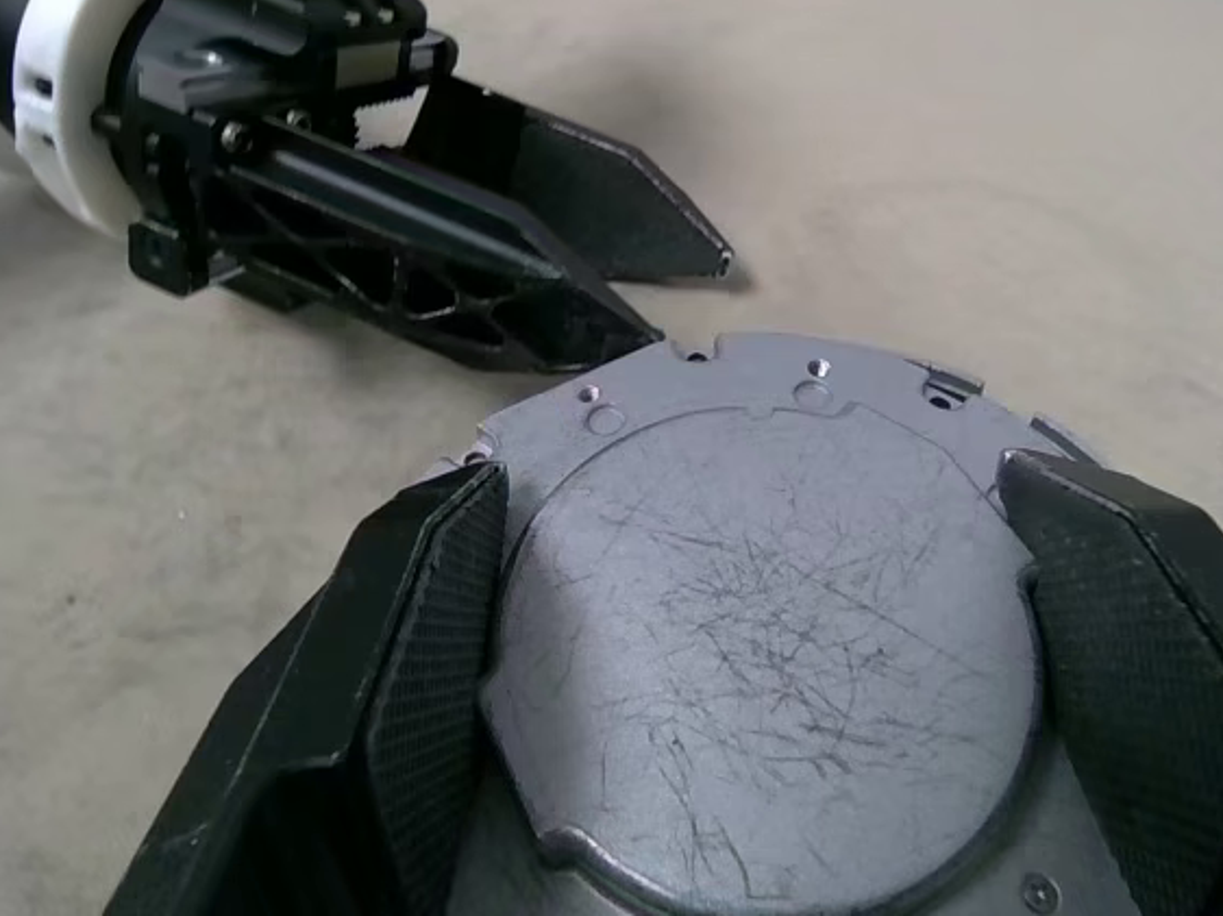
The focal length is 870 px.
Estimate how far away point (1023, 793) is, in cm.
7.9
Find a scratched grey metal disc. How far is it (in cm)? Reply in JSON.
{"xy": [762, 692], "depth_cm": 8.3}
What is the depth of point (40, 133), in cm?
13.7
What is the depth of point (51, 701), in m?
0.121
